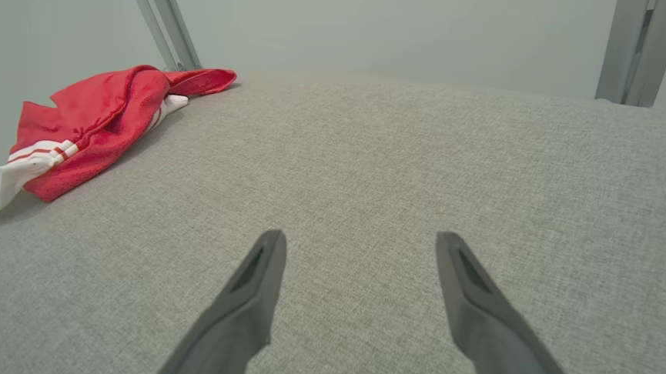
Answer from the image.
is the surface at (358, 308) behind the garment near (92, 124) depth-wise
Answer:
no
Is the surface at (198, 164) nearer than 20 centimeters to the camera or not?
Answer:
no
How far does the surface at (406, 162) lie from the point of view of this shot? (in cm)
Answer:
25
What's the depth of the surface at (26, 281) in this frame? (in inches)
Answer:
10
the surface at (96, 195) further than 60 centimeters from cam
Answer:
no
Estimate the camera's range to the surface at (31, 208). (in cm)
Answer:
32
